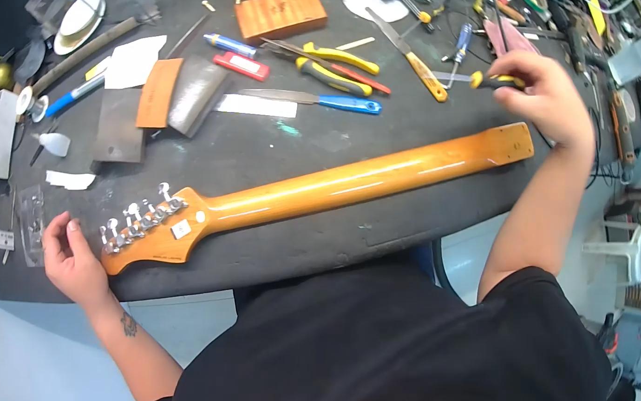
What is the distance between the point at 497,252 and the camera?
1.193 feet

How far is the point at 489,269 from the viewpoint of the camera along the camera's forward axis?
1.232 ft

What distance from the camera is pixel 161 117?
1.017ft

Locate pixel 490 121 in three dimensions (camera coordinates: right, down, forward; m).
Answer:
(0.269, -0.119, 0.378)

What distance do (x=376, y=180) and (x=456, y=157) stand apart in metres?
0.118

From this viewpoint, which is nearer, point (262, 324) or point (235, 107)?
point (262, 324)

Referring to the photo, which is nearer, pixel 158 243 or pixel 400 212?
pixel 158 243

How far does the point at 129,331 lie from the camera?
306mm

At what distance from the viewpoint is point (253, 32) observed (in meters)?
0.333

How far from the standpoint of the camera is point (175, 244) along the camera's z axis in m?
0.311

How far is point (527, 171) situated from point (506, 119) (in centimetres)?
9.2

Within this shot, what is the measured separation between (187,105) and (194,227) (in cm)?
15.6

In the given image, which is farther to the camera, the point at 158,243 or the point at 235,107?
the point at 235,107

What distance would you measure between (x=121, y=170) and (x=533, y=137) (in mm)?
644

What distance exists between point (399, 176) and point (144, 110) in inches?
13.28

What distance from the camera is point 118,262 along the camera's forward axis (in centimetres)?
30.2

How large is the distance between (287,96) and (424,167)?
19.8 cm

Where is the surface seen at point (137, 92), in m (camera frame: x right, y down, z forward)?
(-0.245, -0.139, 0.303)

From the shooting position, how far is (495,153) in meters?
0.350

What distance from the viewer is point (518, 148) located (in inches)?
13.71

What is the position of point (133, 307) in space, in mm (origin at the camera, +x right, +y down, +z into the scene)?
(-850, 508, 1036)
